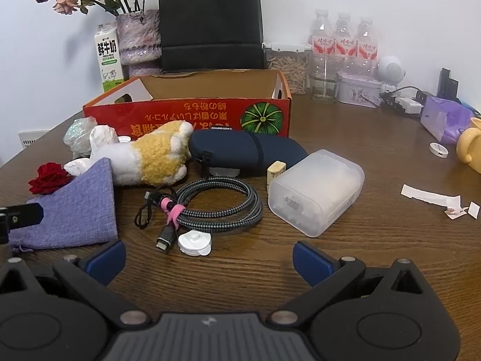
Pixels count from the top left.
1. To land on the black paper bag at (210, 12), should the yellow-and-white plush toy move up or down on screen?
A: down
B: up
B: up
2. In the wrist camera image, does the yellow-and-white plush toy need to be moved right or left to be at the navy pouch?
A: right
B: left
A: right
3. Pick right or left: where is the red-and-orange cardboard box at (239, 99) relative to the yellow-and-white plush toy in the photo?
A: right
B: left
A: right
